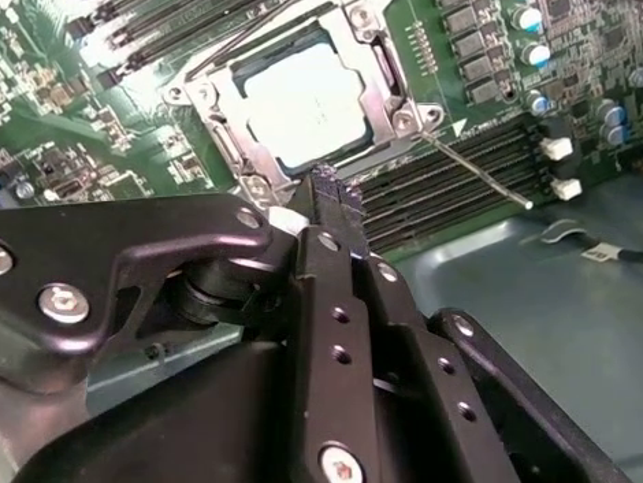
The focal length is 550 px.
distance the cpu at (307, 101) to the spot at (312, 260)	12.9 cm.
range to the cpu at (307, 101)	22.1 cm.
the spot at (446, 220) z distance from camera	25.9 cm.
